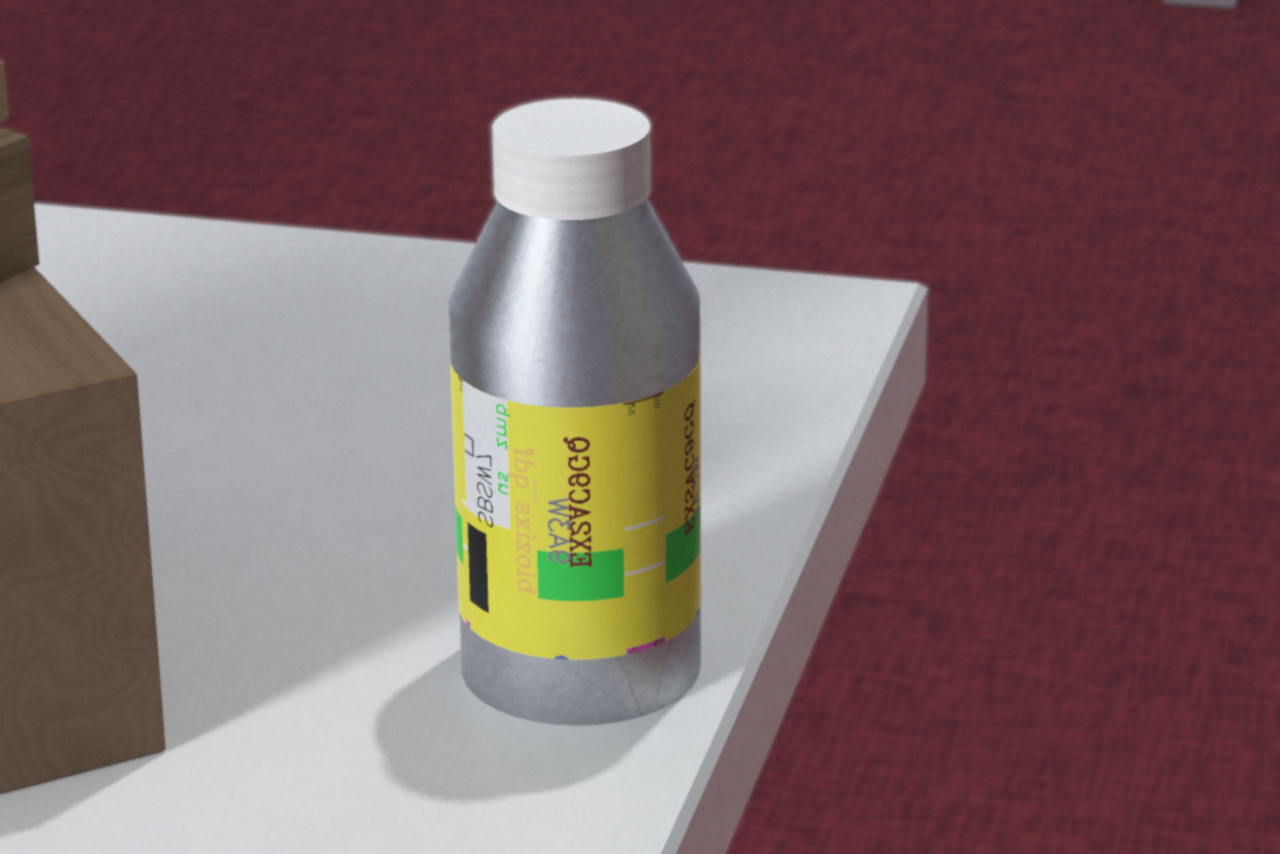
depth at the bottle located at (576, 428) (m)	0.69
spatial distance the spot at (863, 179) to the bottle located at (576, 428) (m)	2.36
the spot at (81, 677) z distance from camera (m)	0.69
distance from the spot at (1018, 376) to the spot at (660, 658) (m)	1.98
